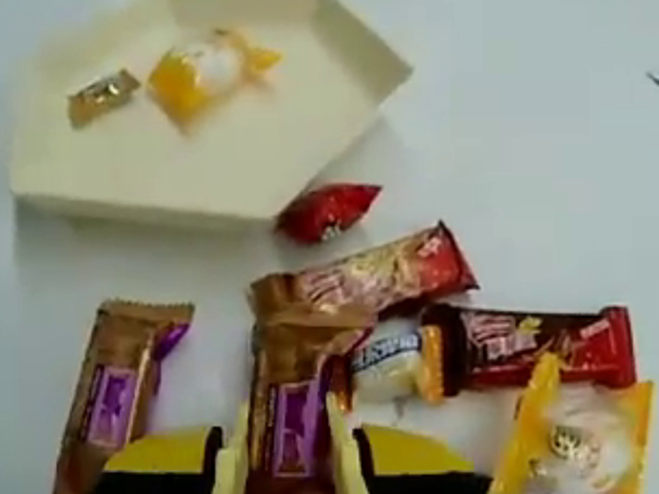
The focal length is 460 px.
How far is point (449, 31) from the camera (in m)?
0.304
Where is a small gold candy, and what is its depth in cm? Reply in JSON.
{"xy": [103, 96], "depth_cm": 24.2}
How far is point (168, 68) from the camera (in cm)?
23.4
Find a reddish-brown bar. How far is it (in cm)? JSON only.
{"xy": [359, 277], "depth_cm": 16.7}
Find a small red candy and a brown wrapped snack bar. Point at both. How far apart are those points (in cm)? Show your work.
Small red candy: pixel (325, 212), depth ~ 18.1 cm
Brown wrapped snack bar: pixel (294, 436), depth ~ 12.0 cm
Gap across the image ~ 6.6 cm
Depth gap = 18.1 - 12.0 = 6.1 cm
Distance = sqrt(gap across the image**2 + depth gap**2) = sqrt(6.6**2 + 6.1**2) = 9.0 cm
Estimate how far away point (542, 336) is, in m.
0.149
